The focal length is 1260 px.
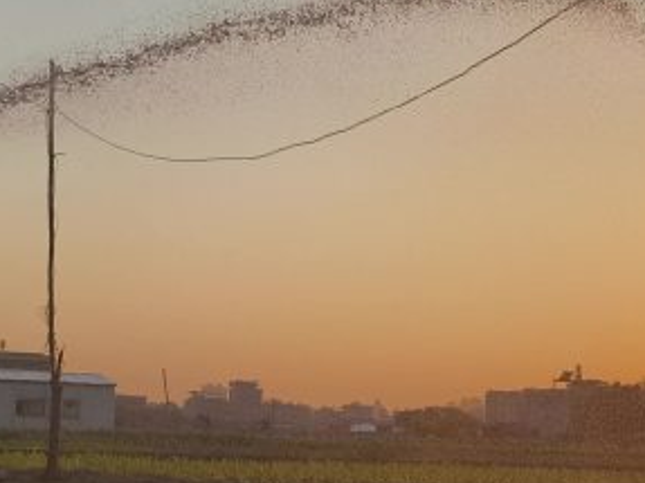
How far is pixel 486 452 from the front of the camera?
58.1 m

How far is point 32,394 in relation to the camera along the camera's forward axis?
229 ft

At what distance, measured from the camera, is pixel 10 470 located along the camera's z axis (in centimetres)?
2642

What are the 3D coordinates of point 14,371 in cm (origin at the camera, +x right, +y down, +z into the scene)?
(-1807, 766, 7338)

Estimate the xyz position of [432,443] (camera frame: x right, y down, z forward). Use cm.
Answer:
(609, 1124, 7075)

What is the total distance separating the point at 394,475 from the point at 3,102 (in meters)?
25.2

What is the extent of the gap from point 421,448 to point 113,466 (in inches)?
1308

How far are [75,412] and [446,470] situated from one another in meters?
38.4

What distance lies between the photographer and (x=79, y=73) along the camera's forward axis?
39.2 ft

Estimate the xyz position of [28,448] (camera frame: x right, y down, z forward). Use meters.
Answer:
(-9.73, 6.83, 41.35)

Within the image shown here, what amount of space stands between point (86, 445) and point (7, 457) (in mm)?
14482

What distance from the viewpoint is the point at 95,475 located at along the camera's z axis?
24779mm

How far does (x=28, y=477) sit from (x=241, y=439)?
1527 inches

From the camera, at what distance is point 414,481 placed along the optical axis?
31.1 metres

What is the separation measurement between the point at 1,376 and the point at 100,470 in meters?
43.5

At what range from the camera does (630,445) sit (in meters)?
77.0

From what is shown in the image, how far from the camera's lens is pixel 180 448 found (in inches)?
1949

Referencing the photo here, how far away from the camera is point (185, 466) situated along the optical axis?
33026 mm
